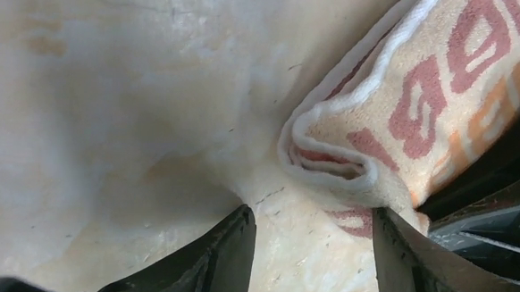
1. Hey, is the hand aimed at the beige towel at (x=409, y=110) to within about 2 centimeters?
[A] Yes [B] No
B
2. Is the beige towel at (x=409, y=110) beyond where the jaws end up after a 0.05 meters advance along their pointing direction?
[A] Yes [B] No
B
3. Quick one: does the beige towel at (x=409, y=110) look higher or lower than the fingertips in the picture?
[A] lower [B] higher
B
